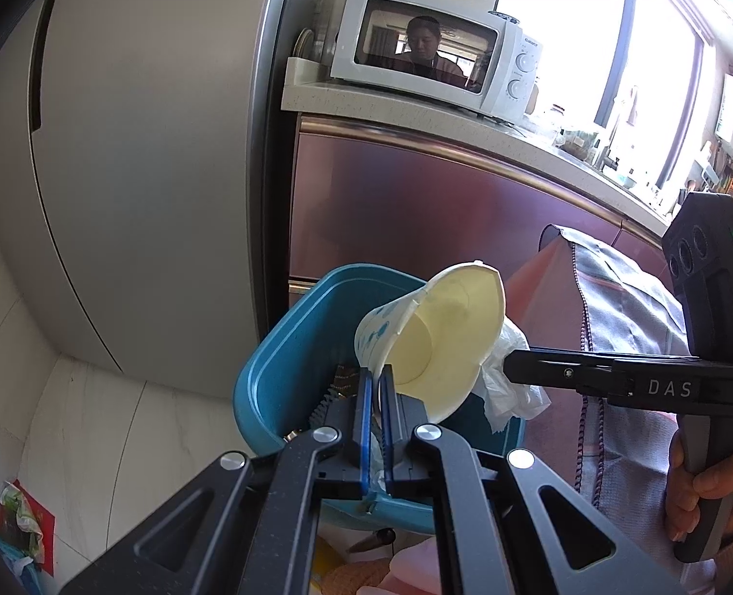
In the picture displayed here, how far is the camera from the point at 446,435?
0.077 m

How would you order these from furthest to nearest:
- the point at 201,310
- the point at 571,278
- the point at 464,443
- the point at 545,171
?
the point at 201,310 → the point at 545,171 → the point at 571,278 → the point at 464,443

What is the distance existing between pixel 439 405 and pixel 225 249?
408 mm

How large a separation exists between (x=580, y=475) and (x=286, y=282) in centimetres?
59.9

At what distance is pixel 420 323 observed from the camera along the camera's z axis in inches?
6.13

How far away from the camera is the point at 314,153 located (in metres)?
0.424

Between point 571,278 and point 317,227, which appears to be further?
point 317,227

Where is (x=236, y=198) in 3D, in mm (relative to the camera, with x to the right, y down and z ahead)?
(-183, -138, 375)

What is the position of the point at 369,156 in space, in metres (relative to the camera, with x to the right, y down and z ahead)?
(0.004, -0.219, 0.431)

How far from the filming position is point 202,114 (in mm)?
285

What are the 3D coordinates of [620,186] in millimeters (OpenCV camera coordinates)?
(1098, -487, 878)

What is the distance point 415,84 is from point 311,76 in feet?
0.707

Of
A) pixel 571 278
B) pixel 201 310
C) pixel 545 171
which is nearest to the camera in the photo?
pixel 571 278

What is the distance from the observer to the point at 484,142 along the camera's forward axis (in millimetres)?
408

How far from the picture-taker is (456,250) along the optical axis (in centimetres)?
54.8

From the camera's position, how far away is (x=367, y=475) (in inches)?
2.71

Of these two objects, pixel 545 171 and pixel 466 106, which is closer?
pixel 545 171

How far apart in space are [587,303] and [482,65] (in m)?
0.553

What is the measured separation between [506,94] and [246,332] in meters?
0.768

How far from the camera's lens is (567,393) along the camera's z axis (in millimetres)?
162

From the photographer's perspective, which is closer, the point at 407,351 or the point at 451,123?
the point at 407,351

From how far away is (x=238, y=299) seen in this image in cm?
50.1

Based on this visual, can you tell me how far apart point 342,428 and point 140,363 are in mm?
856
